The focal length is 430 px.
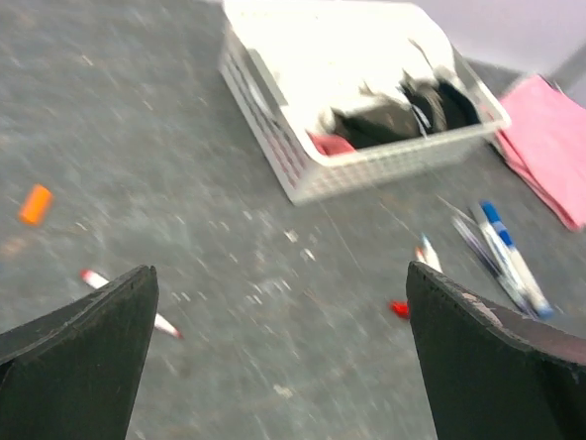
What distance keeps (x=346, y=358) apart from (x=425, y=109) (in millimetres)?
268

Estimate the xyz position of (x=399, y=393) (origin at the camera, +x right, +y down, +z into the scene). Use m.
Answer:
(0.091, 0.150, 0.368)

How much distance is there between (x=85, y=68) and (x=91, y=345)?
40.9cm

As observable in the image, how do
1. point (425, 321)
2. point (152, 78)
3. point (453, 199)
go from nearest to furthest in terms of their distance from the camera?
point (425, 321)
point (152, 78)
point (453, 199)

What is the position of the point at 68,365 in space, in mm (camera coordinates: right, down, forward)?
(-46, 30, 86)

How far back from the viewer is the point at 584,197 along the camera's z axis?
0.585m

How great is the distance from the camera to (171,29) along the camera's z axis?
19.70 inches

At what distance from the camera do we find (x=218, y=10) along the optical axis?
55.2 centimetres

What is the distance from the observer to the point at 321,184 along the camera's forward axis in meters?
0.412

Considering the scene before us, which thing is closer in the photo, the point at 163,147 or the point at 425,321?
the point at 425,321

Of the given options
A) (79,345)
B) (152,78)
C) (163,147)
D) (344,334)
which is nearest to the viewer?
(79,345)

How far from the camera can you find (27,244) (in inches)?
12.62

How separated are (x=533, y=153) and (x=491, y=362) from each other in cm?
59.2

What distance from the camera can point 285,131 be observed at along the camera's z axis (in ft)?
1.278

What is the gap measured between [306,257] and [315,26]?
24.6 cm

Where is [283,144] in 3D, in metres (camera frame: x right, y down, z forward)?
(-0.009, -0.072, 0.408)

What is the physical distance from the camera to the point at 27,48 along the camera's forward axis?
1.355 ft

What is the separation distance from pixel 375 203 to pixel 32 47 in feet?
1.264

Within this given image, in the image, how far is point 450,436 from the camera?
110mm

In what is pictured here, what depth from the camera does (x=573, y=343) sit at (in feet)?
0.266

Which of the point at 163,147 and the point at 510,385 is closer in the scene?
the point at 510,385

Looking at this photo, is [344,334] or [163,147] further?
[163,147]

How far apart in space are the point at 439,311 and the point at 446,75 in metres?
0.482
